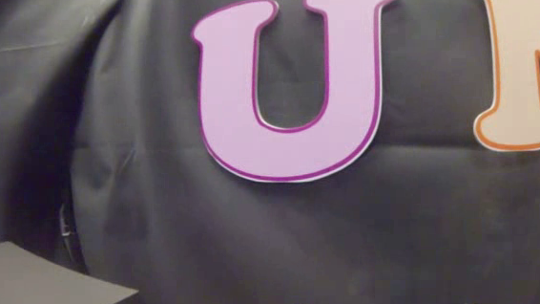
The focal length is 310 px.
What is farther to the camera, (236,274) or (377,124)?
(236,274)

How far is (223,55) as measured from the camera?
0.45 m

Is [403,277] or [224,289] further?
[224,289]

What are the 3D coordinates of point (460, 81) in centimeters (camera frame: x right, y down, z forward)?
(20.0, -9.7, 29.3)

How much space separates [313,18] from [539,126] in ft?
1.07

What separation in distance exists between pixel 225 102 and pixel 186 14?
0.775 feet

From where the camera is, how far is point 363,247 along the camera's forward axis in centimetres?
34.3

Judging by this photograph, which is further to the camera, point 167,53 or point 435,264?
point 167,53

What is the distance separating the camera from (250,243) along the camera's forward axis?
0.42 meters

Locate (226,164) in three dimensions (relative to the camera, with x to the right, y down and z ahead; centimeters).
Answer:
(-6.1, 1.8, 43.0)

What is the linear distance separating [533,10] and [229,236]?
1.738 ft

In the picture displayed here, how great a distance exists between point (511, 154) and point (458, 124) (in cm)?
7.3

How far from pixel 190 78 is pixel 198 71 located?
20mm

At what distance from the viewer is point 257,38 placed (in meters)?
0.43

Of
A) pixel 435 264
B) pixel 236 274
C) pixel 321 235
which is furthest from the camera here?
pixel 236 274

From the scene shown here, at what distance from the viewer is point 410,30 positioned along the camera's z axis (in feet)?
1.05

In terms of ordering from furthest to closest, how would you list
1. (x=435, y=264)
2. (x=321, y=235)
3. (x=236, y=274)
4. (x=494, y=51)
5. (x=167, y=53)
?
(x=167, y=53) → (x=236, y=274) → (x=321, y=235) → (x=435, y=264) → (x=494, y=51)

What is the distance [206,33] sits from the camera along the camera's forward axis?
47.0 cm

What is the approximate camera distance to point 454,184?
0.29m

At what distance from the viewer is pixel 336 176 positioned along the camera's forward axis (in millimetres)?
357

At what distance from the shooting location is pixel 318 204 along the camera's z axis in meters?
0.37

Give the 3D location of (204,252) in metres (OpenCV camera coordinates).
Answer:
(-0.110, 0.166, 0.454)

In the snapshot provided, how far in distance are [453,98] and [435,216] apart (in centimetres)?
15.5
